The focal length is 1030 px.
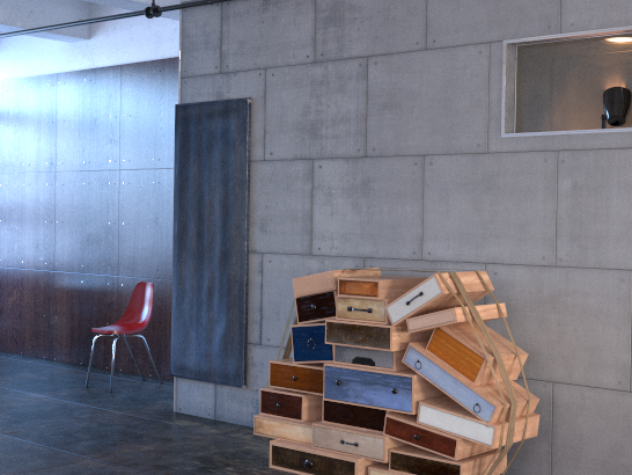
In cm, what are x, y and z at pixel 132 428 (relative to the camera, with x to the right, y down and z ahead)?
(-137, 143, 781)

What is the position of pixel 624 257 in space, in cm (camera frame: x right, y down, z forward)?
(177, 12, 579)

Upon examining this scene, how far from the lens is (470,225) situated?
6507 mm

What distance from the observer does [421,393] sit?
19.5 ft

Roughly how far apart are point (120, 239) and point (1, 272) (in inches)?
90.0

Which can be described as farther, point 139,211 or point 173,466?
point 139,211

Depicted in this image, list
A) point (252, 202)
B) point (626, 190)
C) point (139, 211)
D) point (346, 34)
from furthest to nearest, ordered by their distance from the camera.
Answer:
point (139, 211), point (252, 202), point (346, 34), point (626, 190)

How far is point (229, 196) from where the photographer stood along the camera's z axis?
314 inches

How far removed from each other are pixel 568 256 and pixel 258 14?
10.5ft

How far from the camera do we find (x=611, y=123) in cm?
587

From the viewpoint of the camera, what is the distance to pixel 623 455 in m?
5.79

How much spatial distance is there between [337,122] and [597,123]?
1.98 metres

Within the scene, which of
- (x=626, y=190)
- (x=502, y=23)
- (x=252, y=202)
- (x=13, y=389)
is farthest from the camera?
(x=13, y=389)

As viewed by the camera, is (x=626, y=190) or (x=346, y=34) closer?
(x=626, y=190)

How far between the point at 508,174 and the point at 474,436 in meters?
1.68

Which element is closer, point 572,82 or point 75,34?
point 572,82

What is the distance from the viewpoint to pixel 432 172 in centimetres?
671

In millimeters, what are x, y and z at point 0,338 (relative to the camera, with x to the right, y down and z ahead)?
(-3663, 1180, 12188)

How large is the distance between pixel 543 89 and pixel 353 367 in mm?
2068

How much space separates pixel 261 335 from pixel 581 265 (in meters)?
2.76

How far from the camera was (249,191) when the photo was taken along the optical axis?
7878mm

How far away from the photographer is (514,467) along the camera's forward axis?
20.6 ft

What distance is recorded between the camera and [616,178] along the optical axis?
5.82 meters
